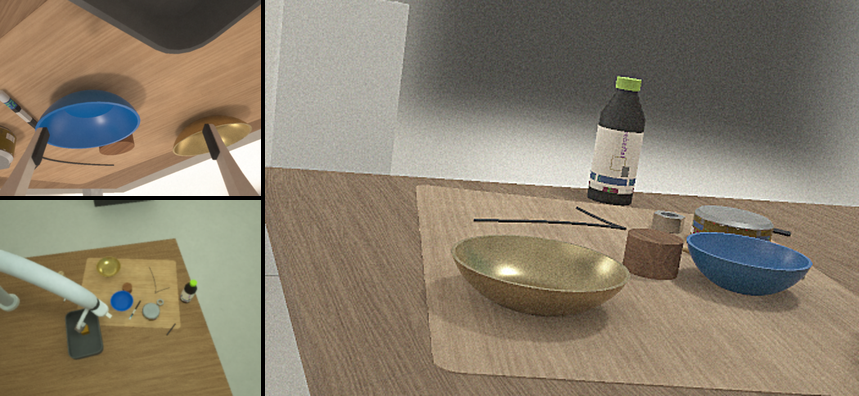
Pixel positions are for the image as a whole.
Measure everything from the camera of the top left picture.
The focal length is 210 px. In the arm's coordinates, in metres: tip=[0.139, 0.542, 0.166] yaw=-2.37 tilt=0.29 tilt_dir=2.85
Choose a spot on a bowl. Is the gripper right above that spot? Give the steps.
Bowl: pixel (89, 120)
Where the gripper would land: (110, 28)
Gap right in the image: about -0.039 m
Gap up in the image: about -0.141 m
Image right, in the arm's axes = (cos(yaw), sin(yaw)) = (cos(-2.37), sin(-2.37)) = (-0.717, -0.697)
Image up, in the arm's axes = (-sin(yaw), cos(yaw)) = (0.697, -0.717)
Move = gap right * image right + gap up * image up = -0.039 * (-0.717, -0.697) + (-0.141) * (0.697, -0.717) = (-0.070, 0.128) m
New position = tip + move = (0.139, 0.542) + (-0.070, 0.128) = (0.069, 0.670) m
Distance to move = sqrt((-0.070)^2 + 0.128^2) = 0.146 m
Lined up (within 0.02 m)? 0.146 >= 0.02, so no
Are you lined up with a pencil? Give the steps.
Pencil: pixel (15, 107)
Where the gripper would land: (110, 28)
Gap right in the image: about -0.108 m
Gap up in the image: about -0.086 m
Image right, in the arm's axes = (cos(yaw), sin(yaw)) = (cos(-2.37), sin(-2.37)) = (-0.717, -0.697)
Image up, in the arm's axes = (-sin(yaw), cos(yaw)) = (0.697, -0.717)
Move = gap right * image right + gap up * image up = -0.108 * (-0.717, -0.697) + (-0.086) * (0.697, -0.717) = (0.017, 0.137) m
New position = tip + move = (0.139, 0.542) + (0.017, 0.137) = (0.156, 0.679) m
Distance to move = sqrt(0.017^2 + 0.137^2) = 0.138 m
Lined up (within 0.02 m)? 0.138 >= 0.02, so no
